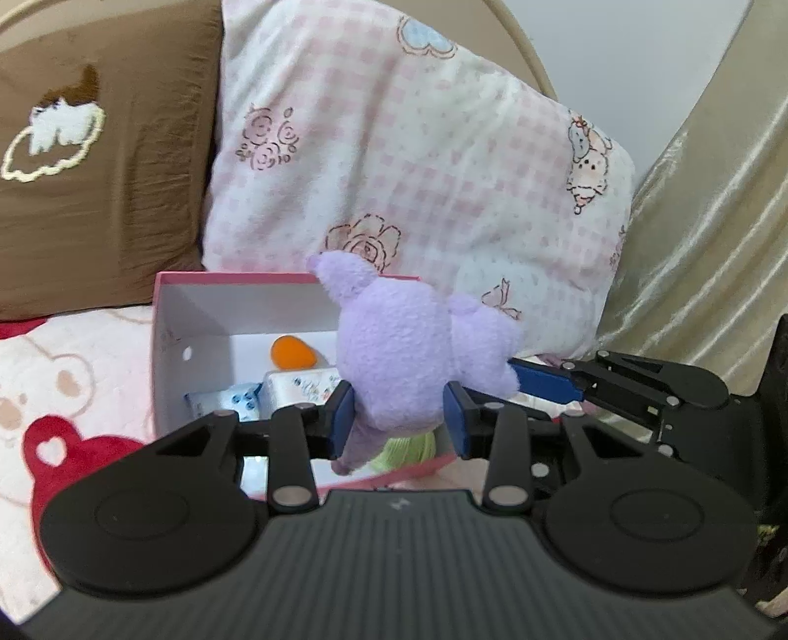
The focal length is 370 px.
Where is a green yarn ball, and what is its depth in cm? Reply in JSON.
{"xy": [404, 451], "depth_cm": 32.3}
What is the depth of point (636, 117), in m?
0.58
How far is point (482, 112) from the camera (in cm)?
38.3
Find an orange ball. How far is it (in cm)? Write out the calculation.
Location: (292, 352)
Edge pixels: (270, 352), (315, 352)
Size in pixels = 315 - 270 = 45 px
Actual size ~ 5.0 cm
Depth = focal length * actual size / size in pixels = 370 * 5.0 / 45 = 41.1 cm
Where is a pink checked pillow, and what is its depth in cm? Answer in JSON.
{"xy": [419, 163], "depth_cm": 39.8}
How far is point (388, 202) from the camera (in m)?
0.42
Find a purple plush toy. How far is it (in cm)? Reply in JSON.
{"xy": [399, 355], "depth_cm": 14.8}
